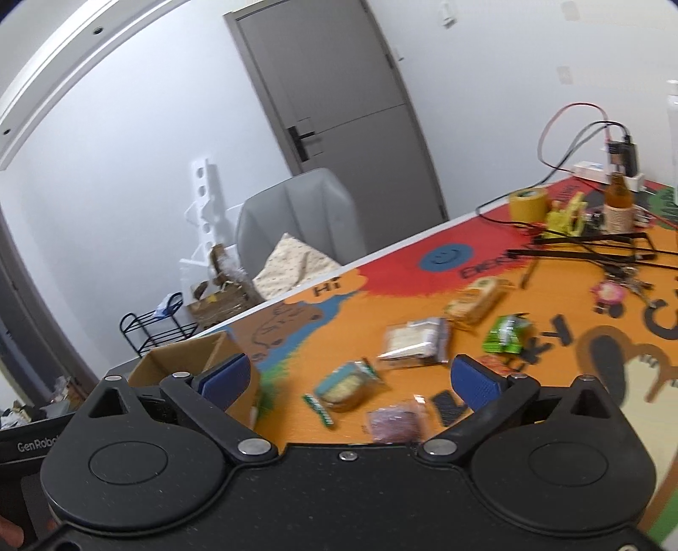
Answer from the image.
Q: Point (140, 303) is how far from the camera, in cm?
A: roughly 209.8 centimetres
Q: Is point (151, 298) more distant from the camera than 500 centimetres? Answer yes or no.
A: no
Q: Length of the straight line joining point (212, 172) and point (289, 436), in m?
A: roughly 1.911 metres
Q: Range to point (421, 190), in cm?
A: roughly 208.4 centimetres
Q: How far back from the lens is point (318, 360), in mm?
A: roughly 417 millimetres
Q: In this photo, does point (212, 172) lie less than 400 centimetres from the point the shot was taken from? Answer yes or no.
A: yes
